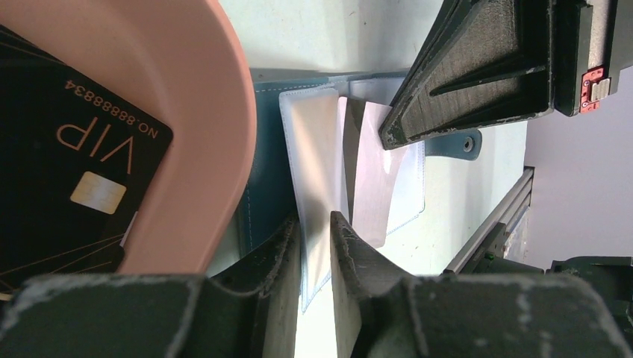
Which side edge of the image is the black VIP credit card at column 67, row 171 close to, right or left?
Left.

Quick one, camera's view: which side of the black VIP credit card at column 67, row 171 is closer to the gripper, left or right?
Right.

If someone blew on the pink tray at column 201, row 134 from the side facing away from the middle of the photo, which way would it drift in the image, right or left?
Right.

